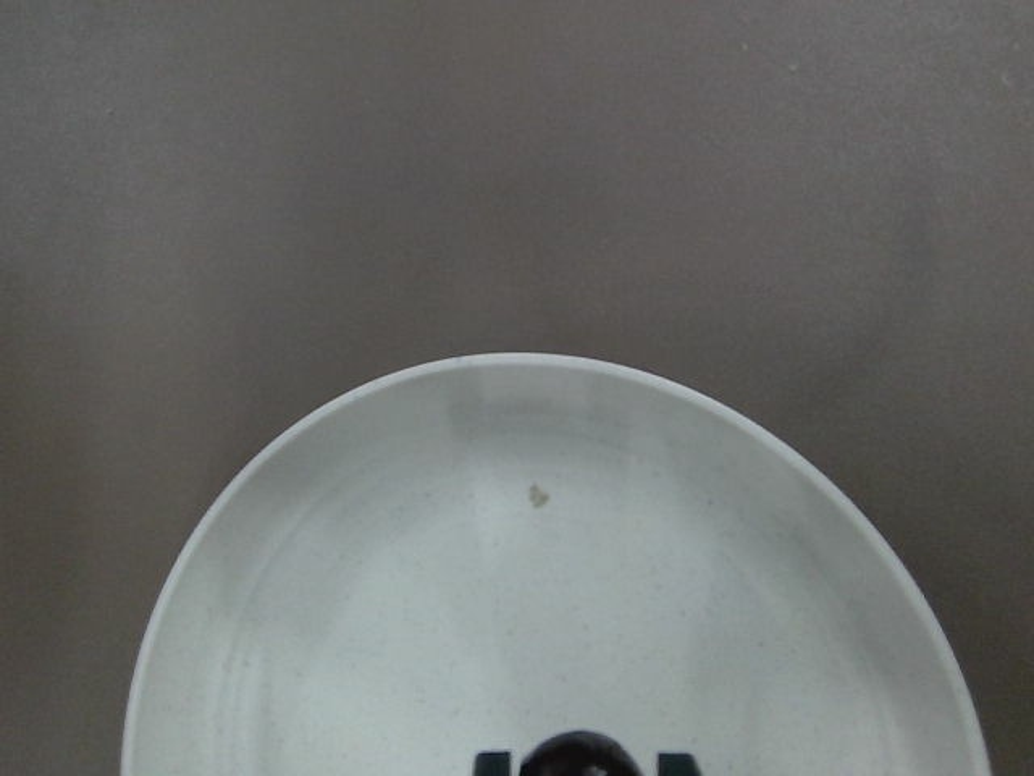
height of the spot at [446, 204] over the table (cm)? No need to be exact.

about 0 centimetres

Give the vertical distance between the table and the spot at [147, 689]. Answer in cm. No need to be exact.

about 3 centimetres

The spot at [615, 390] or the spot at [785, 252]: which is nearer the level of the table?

the spot at [785, 252]

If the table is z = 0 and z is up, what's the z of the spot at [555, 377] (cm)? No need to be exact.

about 3 centimetres

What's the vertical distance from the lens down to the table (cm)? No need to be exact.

about 20 centimetres

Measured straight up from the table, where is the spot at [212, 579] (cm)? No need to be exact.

about 2 centimetres

